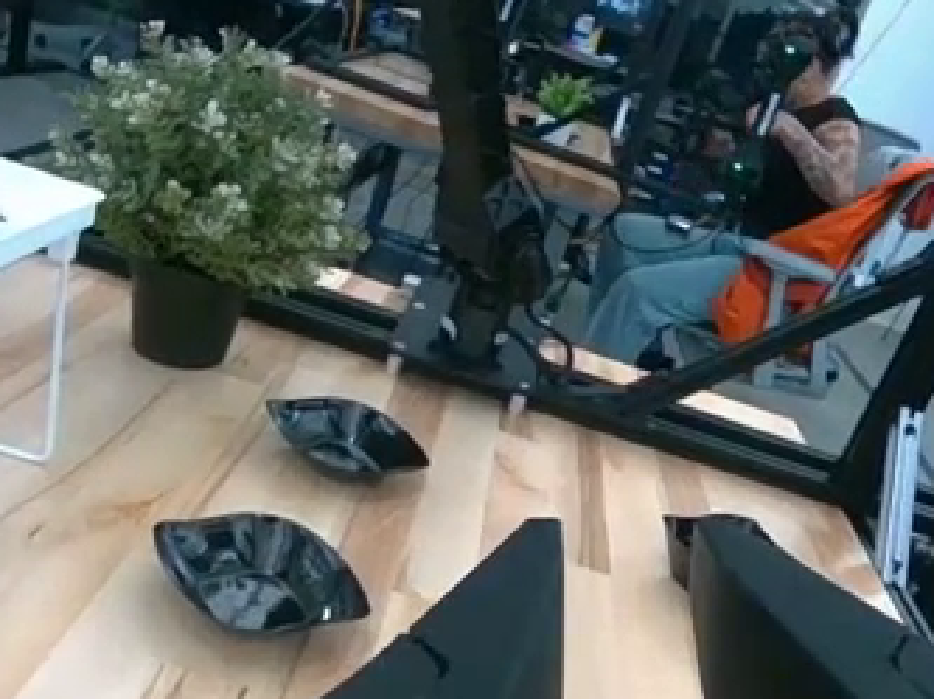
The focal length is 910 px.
Determine the physical width of the rounder dark plate seen at (x=253, y=568). (in mm)
Answer:
around 85 millimeters
Depth to the rounder dark plate seen at (x=253, y=568), please. (in mm)
Answer:
around 448 millimeters
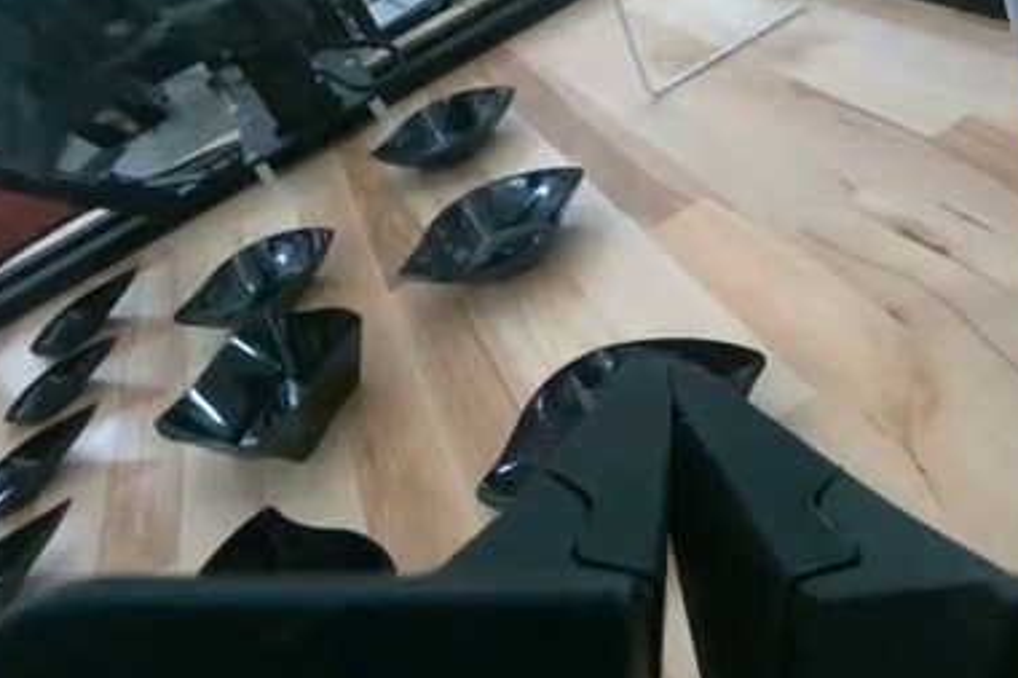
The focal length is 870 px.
Determine the physical width of the bigger dark plate seen at (x=255, y=408). (in mm)
Answer:
around 91 millimeters
Depth to the thin glossy black plate seen at (x=488, y=234), please. (in mm)
Answer:
around 475 millimeters
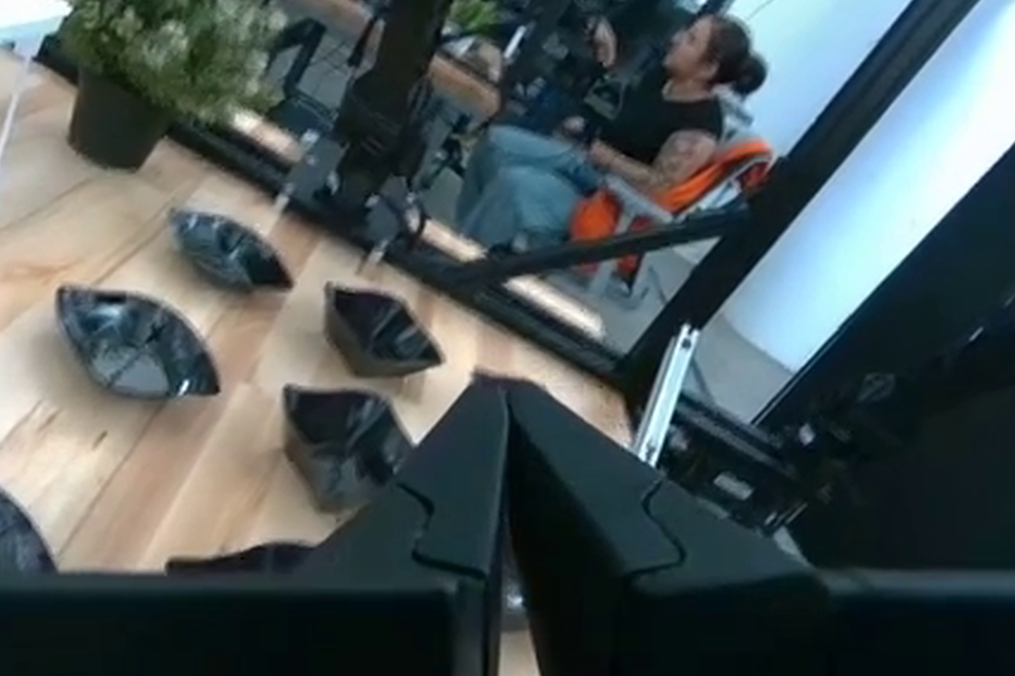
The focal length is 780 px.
Determine the physical width of the thin glossy black plate seen at (x=375, y=332). (in mm)
Answer:
around 83 millimeters
Depth to the thin glossy black plate seen at (x=375, y=332), please. (in mm)
Answer:
around 617 millimeters
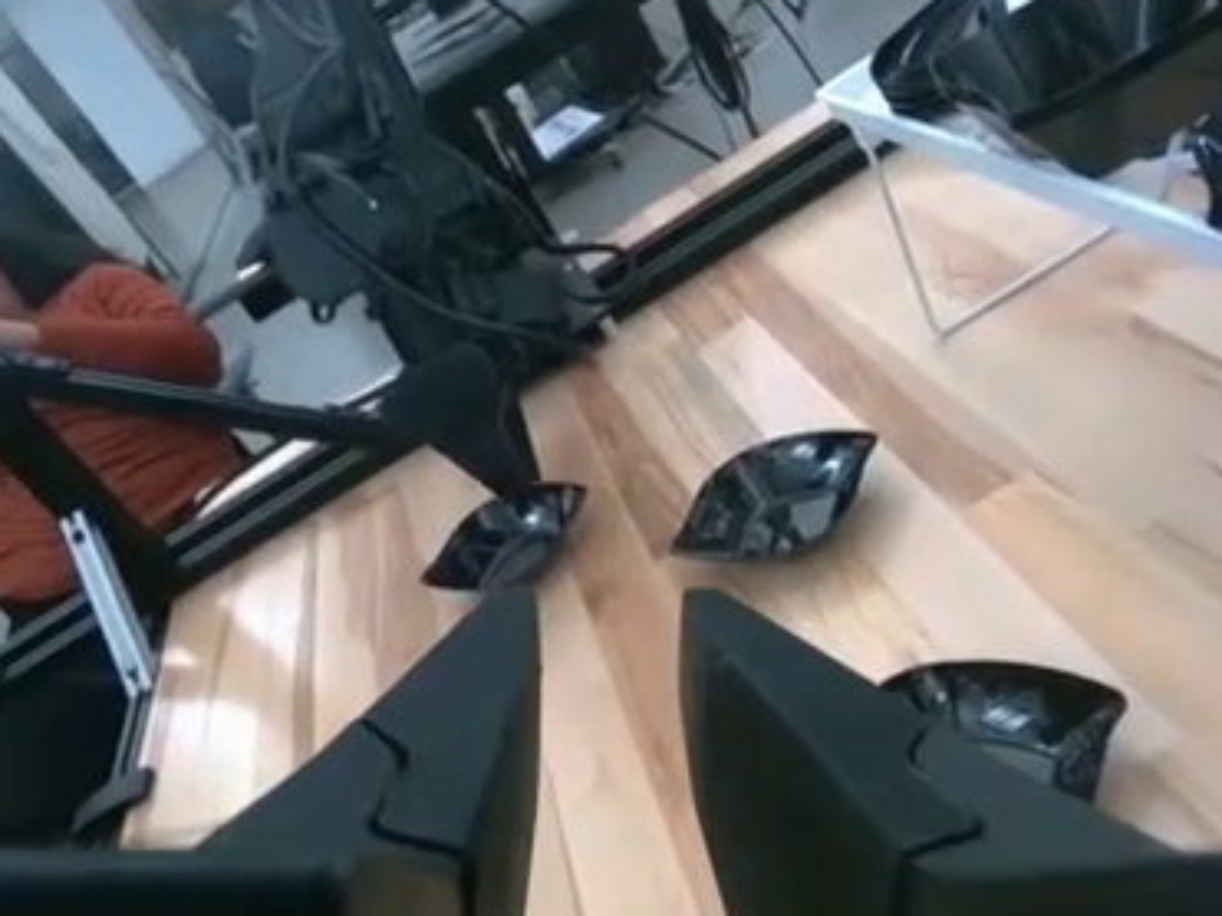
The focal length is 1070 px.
Determine the physical width of the glossy black mini plate seen at (x=502, y=545). (in mm)
Answer:
around 85 millimeters
Depth to the glossy black mini plate seen at (x=502, y=545), please. (in mm)
Answer:
around 601 millimeters
